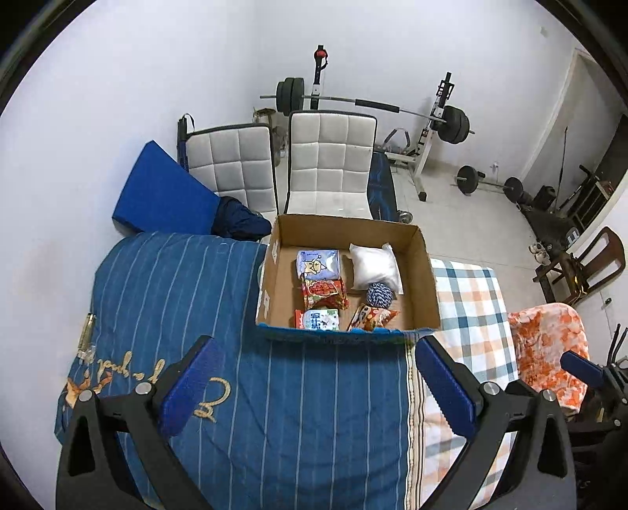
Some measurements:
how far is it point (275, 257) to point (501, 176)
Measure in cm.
296.9 cm

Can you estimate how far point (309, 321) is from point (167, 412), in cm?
41.6 cm

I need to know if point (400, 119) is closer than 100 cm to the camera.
nope

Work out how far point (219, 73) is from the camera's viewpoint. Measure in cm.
92.4 cm

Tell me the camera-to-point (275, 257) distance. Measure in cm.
53.3 cm

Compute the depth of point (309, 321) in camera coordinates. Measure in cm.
47.0 cm

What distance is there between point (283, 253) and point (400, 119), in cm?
190.8 cm

